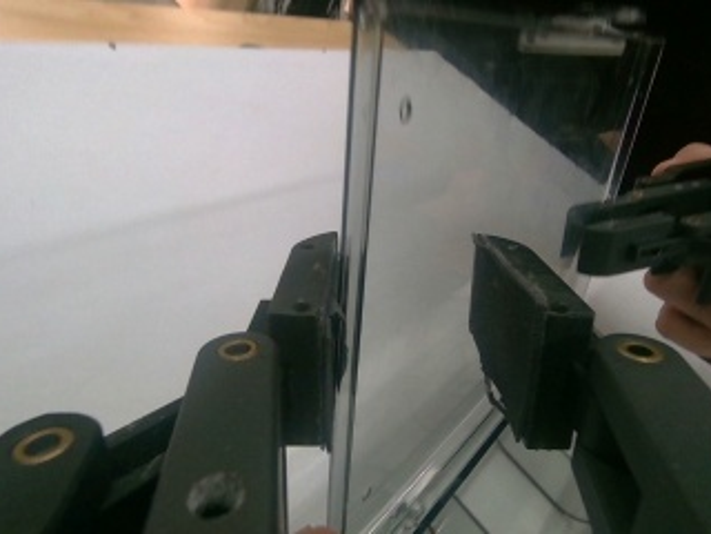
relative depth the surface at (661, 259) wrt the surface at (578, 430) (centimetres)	12.9
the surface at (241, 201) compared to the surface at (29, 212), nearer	surface at (29, 212)
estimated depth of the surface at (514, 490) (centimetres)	20.6
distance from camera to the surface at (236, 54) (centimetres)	37.8
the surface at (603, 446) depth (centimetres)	7.0
